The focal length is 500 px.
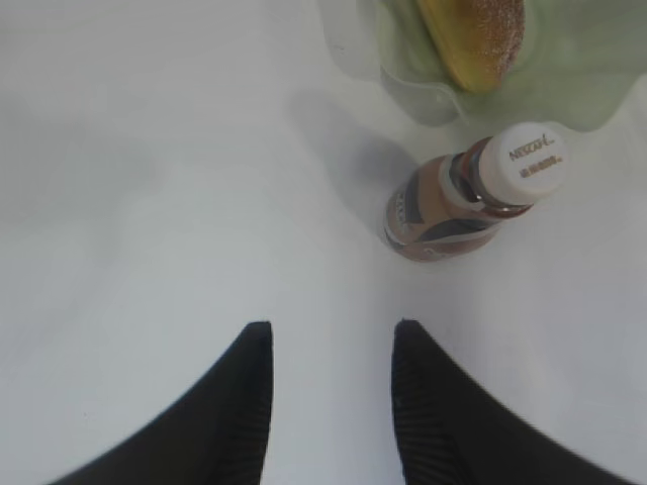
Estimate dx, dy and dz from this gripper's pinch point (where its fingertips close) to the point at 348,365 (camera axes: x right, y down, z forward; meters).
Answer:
(0.015, 0.064, 0.223)

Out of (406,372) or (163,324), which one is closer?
(406,372)

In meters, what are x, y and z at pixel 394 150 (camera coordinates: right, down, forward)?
(0.053, -0.057, 0.372)

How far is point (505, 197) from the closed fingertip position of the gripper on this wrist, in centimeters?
12.4

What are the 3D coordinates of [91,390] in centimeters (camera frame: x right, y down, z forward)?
(-15.0, 10.6, 32.4)

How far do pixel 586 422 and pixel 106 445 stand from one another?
1.067 feet

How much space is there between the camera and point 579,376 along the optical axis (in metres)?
0.36

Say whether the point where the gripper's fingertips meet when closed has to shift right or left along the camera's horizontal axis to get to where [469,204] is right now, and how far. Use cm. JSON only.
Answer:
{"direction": "right", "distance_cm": 6.6}

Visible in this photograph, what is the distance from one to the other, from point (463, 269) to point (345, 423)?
0.14 m

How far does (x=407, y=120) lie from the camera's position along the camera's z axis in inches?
14.84

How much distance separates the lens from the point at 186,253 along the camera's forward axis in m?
0.34

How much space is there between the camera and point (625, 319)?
368 millimetres

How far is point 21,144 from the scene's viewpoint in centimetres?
34.6

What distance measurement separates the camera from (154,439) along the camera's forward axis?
7.2cm

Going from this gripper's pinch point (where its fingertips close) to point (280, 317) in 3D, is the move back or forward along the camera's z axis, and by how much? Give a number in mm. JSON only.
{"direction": "forward", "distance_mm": 223}

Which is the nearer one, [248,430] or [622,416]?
[248,430]

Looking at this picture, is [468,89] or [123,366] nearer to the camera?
[123,366]

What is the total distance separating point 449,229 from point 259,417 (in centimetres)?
18.7

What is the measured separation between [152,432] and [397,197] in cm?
25.7

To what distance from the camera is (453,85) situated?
0.36m

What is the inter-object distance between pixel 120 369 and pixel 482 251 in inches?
10.38

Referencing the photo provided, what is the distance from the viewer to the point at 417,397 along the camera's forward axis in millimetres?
93

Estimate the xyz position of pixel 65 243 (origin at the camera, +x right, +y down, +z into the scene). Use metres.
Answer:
(-0.174, 0.012, 0.338)

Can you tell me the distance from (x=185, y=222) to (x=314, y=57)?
0.516 ft

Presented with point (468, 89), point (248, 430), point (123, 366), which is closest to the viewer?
point (248, 430)

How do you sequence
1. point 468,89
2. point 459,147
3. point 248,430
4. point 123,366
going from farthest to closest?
point 459,147 → point 468,89 → point 123,366 → point 248,430

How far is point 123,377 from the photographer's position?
327mm
